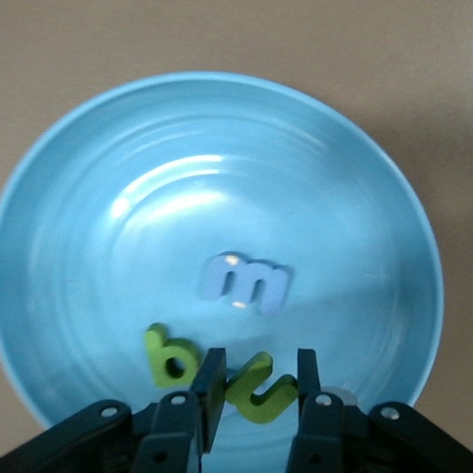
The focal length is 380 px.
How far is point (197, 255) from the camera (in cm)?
18.4
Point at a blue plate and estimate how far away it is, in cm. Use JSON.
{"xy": [176, 172], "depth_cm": 17.5}
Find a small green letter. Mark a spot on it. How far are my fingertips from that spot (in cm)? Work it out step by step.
Where the fingertips would meet: at (260, 385), depth ~ 16.4 cm
Small green letter: at (174, 359), depth ~ 19.5 cm
Forward = object depth - fingertip depth = 19.5 - 16.4 = 3.1 cm
Right of the fingertips ~ -4.5 cm
Down from the fingertips ~ -0.2 cm
Distance = sqrt(forward**2 + right**2 + down**2) = sqrt(3.1**2 + (-4.5)**2 + (-0.2)**2) = 5.5 cm
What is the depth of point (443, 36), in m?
0.164
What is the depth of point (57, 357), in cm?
18.8
